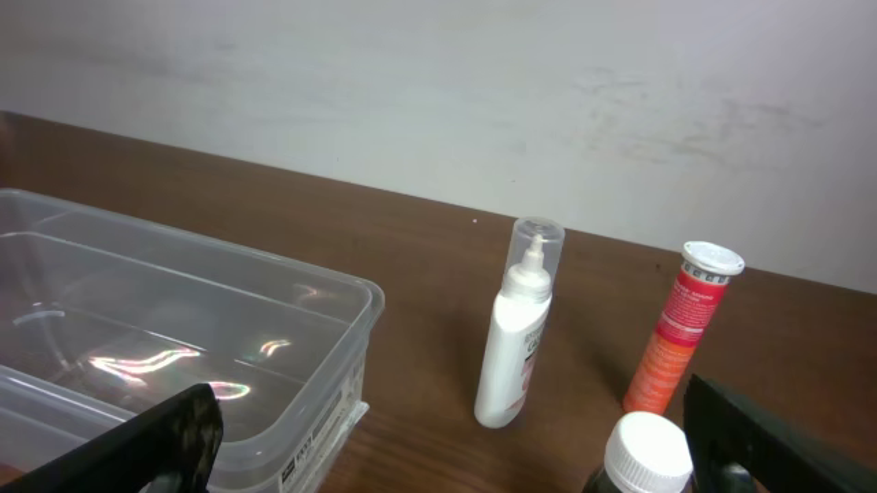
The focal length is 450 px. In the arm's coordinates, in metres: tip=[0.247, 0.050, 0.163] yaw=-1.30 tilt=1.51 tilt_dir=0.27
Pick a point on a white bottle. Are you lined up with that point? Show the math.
White bottle: pixel (522, 301)
Going straight down, the gripper lands: below the image
Gap right in the image ≈ 0.059 m
Gap up in the image ≈ 0.153 m
Image right, in the arm's axes = (cos(yaw), sin(yaw)) = (cos(-1.30), sin(-1.30)) = (0.267, -0.964)
Image up, in the arm's axes = (-sin(yaw), cos(yaw)) = (0.964, 0.267)
Move = gap right × image right + gap up × image up = 0.059 × (0.267, -0.964) + 0.153 × (0.964, 0.267) = (0.163, -0.016) m
Goal = tip + move = (0.247, 0.050) + (0.163, -0.016) = (0.410, 0.034) m
Distance to move = √(0.163² + (-0.016)²) = 0.164 m
Lined up (within 0.02 m)? 0.164 ≥ 0.02, so no
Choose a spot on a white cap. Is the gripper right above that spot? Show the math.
White cap: pixel (647, 463)
Going straight down, the gripper lands: below the image
Gap right in the image ≈ 0.086 m
Gap up in the image ≈ 0.040 m
Image right, in the arm's axes = (cos(yaw), sin(yaw)) = (cos(-1.30), sin(-1.30)) = (0.267, -0.964)
Image up, in the arm's axes = (-sin(yaw), cos(yaw)) = (0.964, 0.267)
Move = gap right × image right + gap up × image up = 0.086 × (0.267, -0.964) + 0.040 × (0.964, 0.267) = (0.062, -0.072) m
Goal = tip + move = (0.247, 0.050) + (0.062, -0.072) = (0.309, -0.022) m
Distance to move = √(0.062² + (-0.072)²) = 0.095 m
Lined up (within 0.02 m)? 0.095 ≥ 0.02, so no
